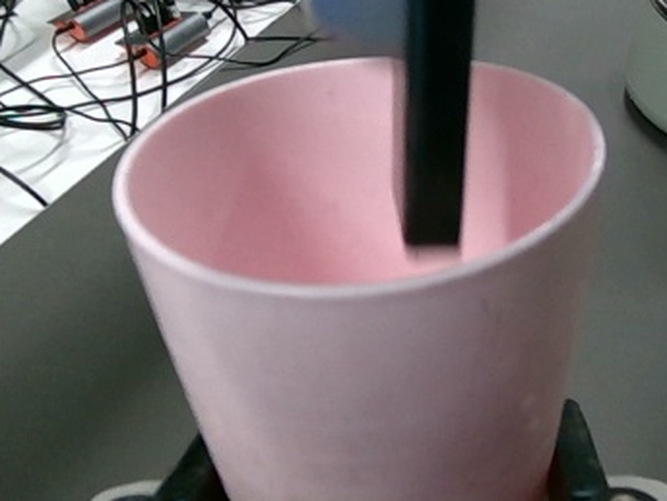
farther one between the spot at pixel (617, 22) and the pink cup at (373, 369) ... spot at pixel (617, 22)
foreground pick, the spot at pixel (144, 195) vs the spot at pixel (6, 352) ... spot at pixel (144, 195)
farther target (the spot at pixel (413, 61), the spot at pixel (284, 100)) ... spot at pixel (284, 100)
depth reading for the spot at pixel (214, 208) (mm) ... 128
sensor-to-spot at pixel (499, 88) distance (mm) ... 126
3D distance between the spot at pixel (284, 100) and the pink cup at (373, 369) (mm) ... 65
